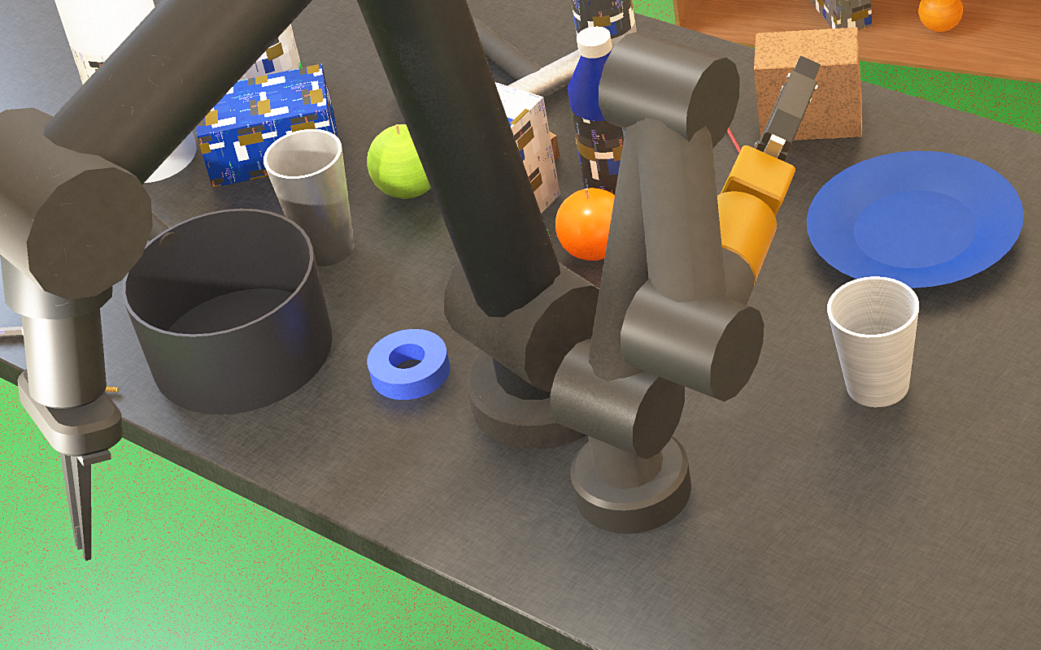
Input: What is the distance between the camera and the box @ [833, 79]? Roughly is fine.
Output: It's 2.1 metres away.
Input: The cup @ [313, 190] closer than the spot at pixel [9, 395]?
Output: Yes.
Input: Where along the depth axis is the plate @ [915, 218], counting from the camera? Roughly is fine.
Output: Depth: 2.1 metres.
